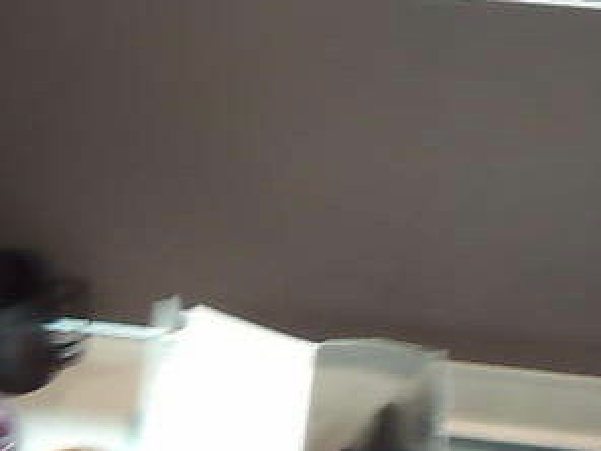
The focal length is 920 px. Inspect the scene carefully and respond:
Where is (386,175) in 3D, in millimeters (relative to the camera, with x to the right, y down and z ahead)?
(63, -36, 673)

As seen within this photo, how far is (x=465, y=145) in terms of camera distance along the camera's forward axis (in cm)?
64.8

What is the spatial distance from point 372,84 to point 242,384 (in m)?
0.224

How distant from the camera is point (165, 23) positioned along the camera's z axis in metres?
0.627

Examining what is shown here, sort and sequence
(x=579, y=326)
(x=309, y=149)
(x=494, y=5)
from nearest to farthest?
(x=494, y=5) < (x=309, y=149) < (x=579, y=326)

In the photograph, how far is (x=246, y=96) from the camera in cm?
65.1

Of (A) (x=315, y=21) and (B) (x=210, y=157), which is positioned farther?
(B) (x=210, y=157)

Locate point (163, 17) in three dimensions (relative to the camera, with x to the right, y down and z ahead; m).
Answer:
(-0.091, -0.137, 0.624)

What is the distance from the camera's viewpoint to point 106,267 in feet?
2.519

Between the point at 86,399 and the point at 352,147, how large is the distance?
1.028 feet

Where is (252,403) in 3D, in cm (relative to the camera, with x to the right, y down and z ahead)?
(-2.8, 10.5, 53.9)

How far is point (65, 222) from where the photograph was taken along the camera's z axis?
744 mm

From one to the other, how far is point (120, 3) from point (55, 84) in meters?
0.084

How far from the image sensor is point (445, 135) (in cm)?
64.6

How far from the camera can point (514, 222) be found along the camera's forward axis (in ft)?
2.234

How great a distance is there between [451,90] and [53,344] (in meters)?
0.398

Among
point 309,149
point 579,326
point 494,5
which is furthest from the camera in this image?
point 579,326

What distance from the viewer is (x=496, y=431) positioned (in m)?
0.755

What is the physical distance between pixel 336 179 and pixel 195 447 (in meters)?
0.253

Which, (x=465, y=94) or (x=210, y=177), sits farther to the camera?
(x=210, y=177)

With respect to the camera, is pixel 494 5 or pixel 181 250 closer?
pixel 494 5

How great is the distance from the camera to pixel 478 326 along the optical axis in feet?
2.451

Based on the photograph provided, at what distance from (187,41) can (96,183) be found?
0.148 m
